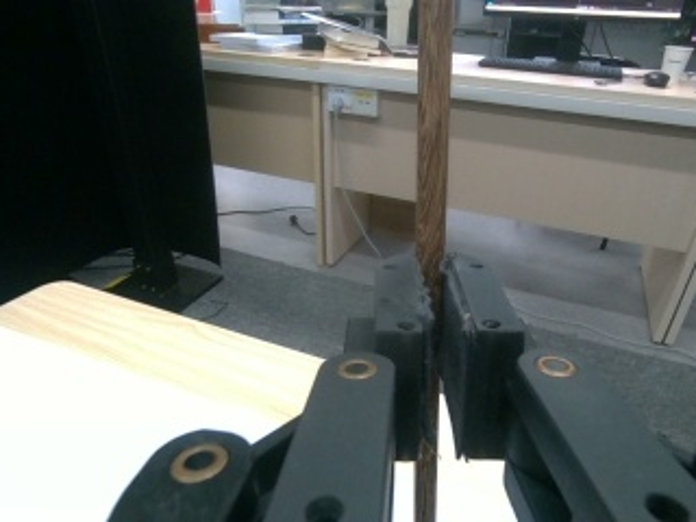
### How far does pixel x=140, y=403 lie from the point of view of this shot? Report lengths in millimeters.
It's 366 mm away.

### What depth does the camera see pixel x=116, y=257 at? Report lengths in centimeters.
I'd estimate 180.9 cm.

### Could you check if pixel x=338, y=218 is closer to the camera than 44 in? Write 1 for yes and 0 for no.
0

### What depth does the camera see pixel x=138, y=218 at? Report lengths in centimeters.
It's roughly 150.8 cm from the lens.

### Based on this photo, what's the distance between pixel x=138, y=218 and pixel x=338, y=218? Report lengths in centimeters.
Close to 68.4 cm.

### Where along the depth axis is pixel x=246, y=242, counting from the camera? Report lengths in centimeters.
Approximately 203.8 cm.

